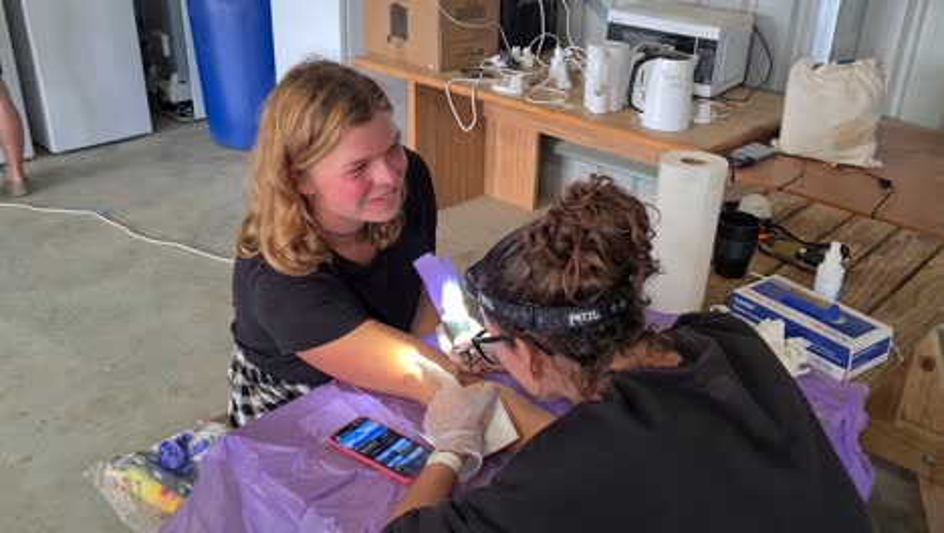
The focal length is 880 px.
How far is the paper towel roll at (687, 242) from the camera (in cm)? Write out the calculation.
Edge pixels: (695, 151), (677, 313)
True span ~ 27.0 cm
Span in the image = sqrt((695 - 677)**2 + (313 - 151)**2) = 163 px
Distance = focal length * true span / span in the image = 880 * 27.0 / 163 = 145.8 cm
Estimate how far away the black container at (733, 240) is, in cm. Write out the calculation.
Edge pixels: (742, 211), (729, 279)
True span ~ 12.2 cm
Span in the image = sqrt((742 - 729)**2 + (279 - 211)**2) = 69 px
Distance = focal length * true span / span in the image = 880 * 12.2 / 69 = 155.6 cm
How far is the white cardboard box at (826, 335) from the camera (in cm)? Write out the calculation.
Edge pixels: (733, 290), (885, 360)
True span ~ 25.6 cm
Span in the image = sqrt((885 - 733)**2 + (360 - 290)**2) = 167 px
Distance = focal length * true span / span in the image = 880 * 25.6 / 167 = 134.9 cm
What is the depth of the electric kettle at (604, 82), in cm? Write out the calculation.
Edge pixels: (610, 40), (603, 113)
True span ~ 21.4 cm
Span in the image = sqrt((610 - 603)**2 + (113 - 40)**2) = 73 px
Distance = focal length * true span / span in the image = 880 * 21.4 / 73 = 258.0 cm
